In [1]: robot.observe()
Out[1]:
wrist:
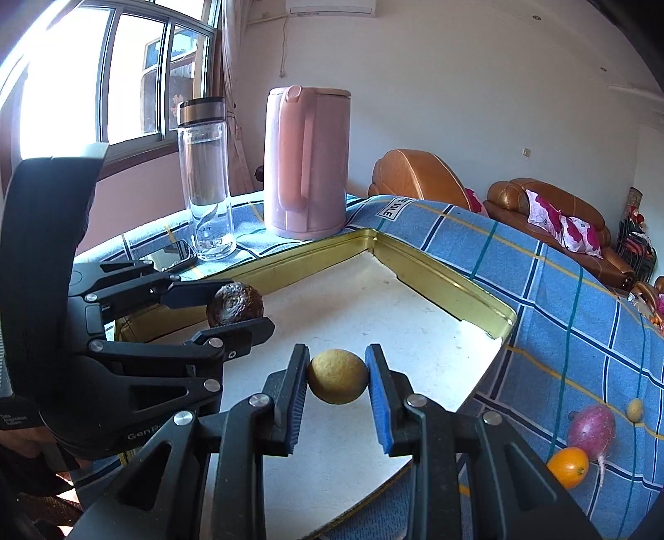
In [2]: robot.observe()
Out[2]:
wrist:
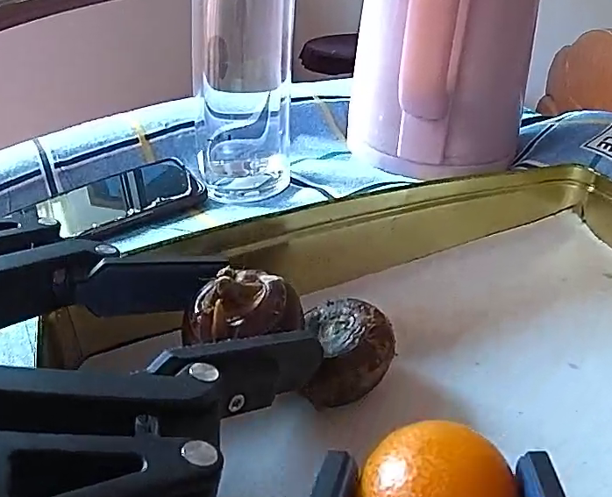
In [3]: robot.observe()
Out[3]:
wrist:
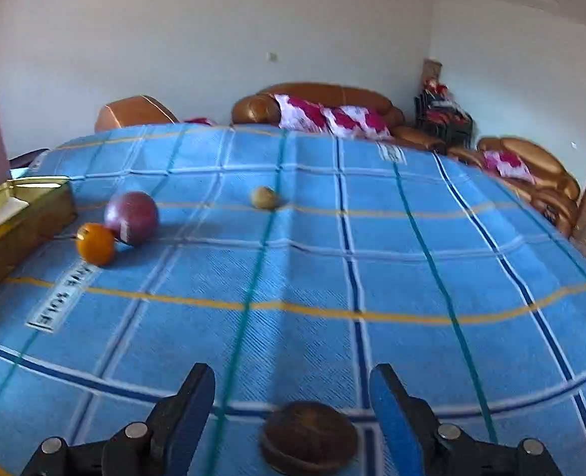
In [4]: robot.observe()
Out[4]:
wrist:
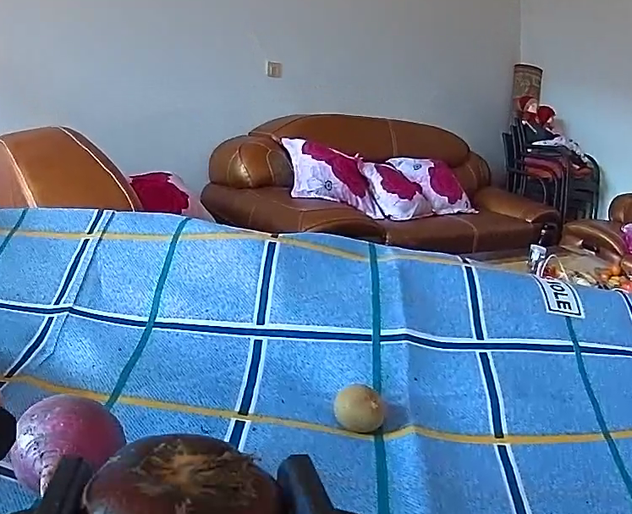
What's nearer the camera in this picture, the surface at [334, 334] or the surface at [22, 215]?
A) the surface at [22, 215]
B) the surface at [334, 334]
B
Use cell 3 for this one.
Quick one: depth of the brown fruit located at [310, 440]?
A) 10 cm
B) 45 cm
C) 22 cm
A
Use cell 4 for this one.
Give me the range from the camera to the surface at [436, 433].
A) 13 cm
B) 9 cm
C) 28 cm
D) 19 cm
C
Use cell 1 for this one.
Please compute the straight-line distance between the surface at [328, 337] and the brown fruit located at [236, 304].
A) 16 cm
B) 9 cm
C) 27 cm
B
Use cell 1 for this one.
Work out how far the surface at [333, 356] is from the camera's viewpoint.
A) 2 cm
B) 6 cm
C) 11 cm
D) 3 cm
C
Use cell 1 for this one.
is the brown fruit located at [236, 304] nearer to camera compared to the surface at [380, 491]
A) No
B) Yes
A
